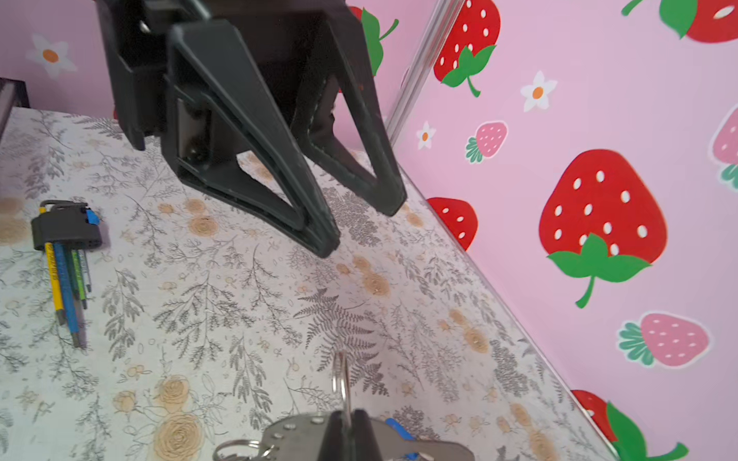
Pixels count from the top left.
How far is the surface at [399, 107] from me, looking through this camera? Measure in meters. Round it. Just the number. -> 0.86
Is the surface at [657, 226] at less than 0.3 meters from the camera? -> no
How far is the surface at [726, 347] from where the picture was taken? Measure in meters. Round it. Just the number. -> 0.44
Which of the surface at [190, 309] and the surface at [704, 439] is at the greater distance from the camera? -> surface at [704, 439]
